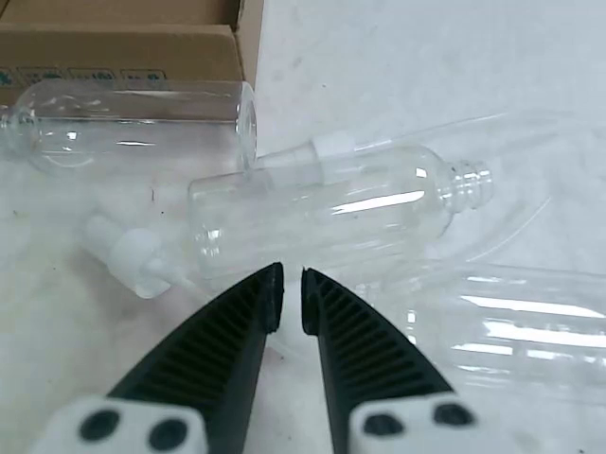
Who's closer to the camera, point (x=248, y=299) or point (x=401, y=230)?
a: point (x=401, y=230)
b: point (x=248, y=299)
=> b: point (x=248, y=299)
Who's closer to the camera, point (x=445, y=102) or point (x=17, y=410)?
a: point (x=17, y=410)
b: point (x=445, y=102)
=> a: point (x=17, y=410)
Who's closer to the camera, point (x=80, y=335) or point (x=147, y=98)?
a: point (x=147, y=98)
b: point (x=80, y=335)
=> b: point (x=80, y=335)
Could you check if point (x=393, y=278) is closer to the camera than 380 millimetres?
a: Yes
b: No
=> a: Yes
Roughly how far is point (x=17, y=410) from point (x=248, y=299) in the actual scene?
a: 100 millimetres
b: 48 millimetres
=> a: 100 millimetres
